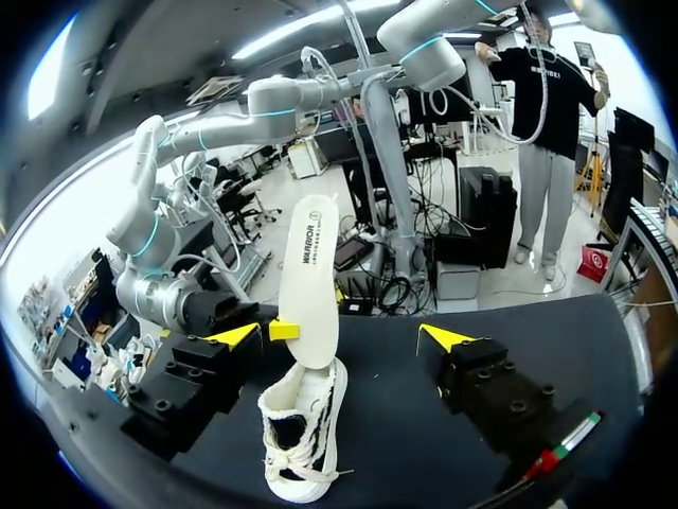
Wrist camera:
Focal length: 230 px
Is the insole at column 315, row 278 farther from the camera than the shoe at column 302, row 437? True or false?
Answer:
true
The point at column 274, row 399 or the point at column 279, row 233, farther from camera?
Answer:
the point at column 279, row 233
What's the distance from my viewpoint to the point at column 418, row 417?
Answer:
about 23.7 cm
